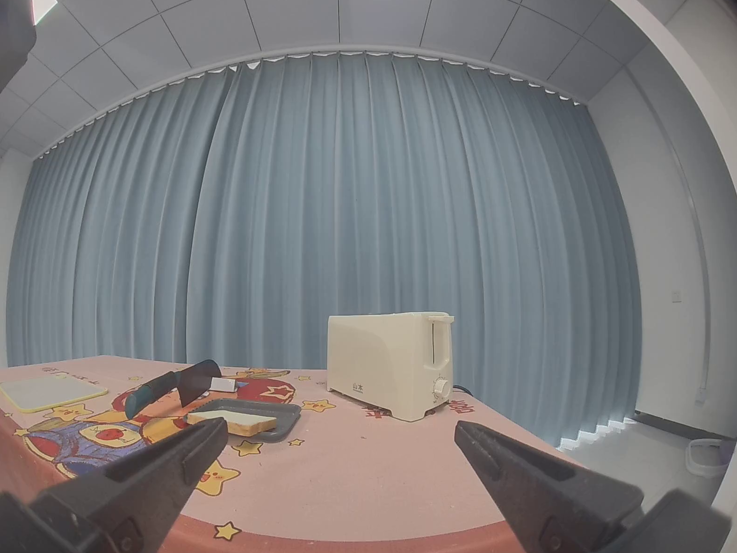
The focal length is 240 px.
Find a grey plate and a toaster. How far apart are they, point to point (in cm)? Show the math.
Grey plate: pixel (285, 412), depth ≈ 36.0 cm
Toaster: pixel (391, 362), depth ≈ 36.0 cm
Gap in the image plane ≈ 18.5 cm
Depth gap = 36.0 − 36.0 = 0.0 cm
Distance = √(gap in the image plane² + depth gap²) = √(18.5² + 0.0²) = 18.5 cm
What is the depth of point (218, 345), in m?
1.200
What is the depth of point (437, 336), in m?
0.382
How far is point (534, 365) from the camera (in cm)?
117.3
